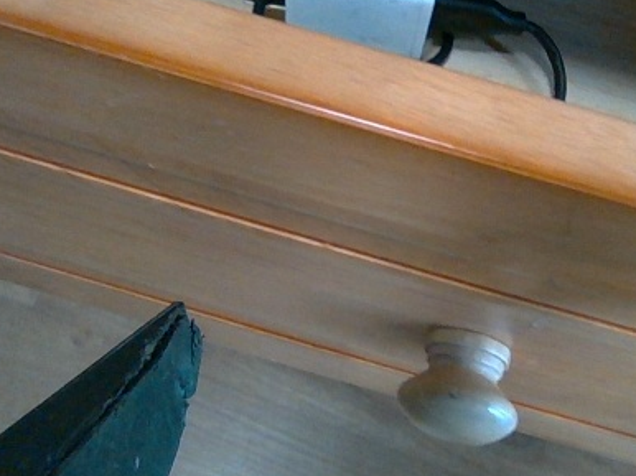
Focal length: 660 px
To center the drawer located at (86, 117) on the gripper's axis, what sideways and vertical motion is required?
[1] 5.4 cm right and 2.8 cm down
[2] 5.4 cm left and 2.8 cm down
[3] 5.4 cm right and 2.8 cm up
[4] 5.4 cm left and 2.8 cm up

4

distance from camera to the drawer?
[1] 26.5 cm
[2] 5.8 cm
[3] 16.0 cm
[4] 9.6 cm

4

